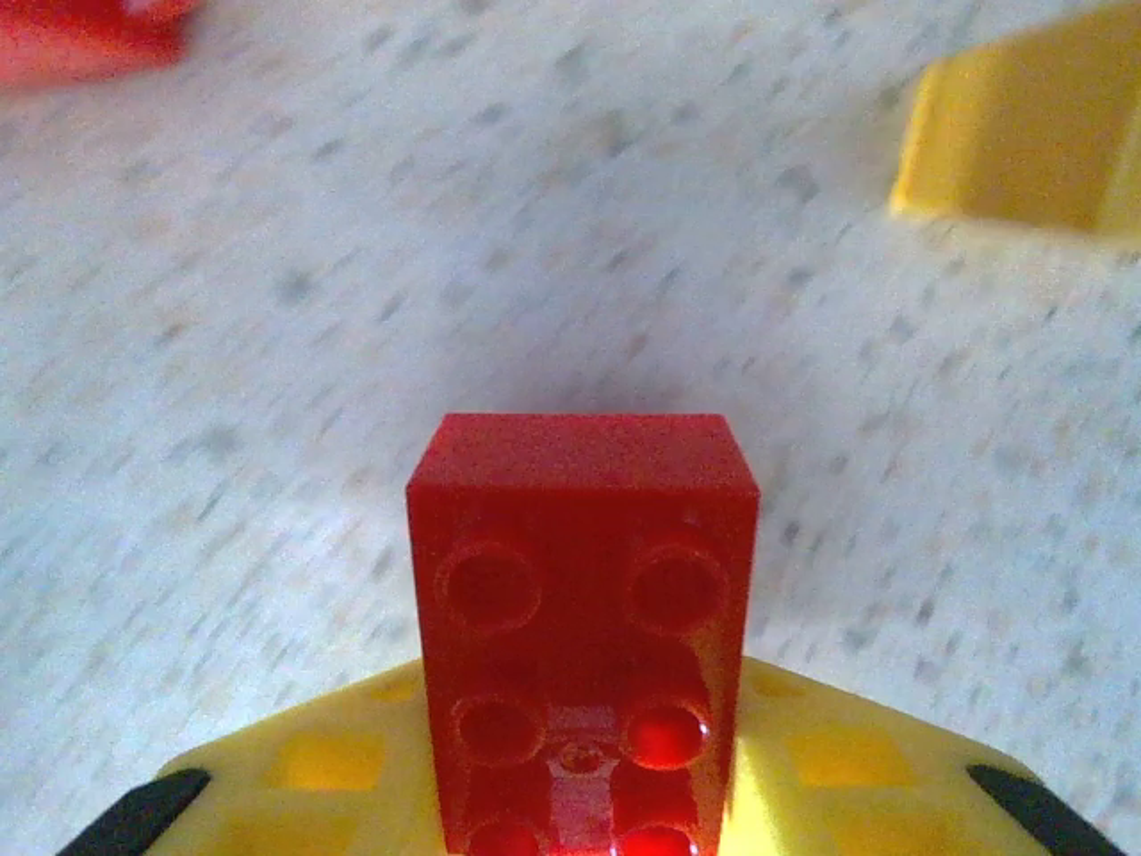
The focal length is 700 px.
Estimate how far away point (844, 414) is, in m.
0.09
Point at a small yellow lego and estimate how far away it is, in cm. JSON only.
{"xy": [1024, 134], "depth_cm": 5.9}
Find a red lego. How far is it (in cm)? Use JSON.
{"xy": [583, 543], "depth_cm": 6.4}
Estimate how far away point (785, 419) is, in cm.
9.2
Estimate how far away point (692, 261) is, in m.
0.09
